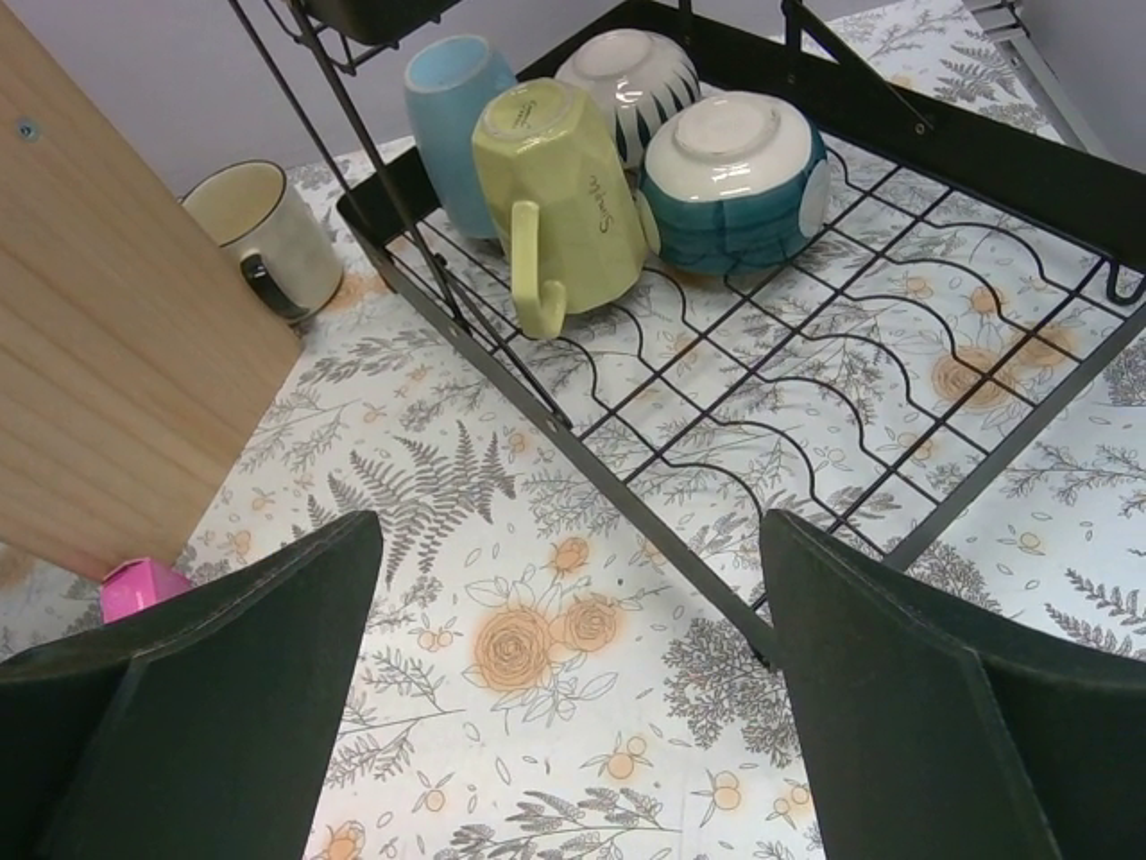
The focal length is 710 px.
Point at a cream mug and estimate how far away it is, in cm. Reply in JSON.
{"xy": [248, 206], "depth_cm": 47.9}
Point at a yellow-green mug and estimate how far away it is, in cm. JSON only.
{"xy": [550, 174], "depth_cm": 35.2}
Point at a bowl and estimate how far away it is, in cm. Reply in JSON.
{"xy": [735, 183], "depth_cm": 37.6}
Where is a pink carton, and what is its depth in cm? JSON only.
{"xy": [140, 583], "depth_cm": 38.5}
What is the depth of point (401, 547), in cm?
40.2
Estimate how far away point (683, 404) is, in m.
0.404
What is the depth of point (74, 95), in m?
0.340
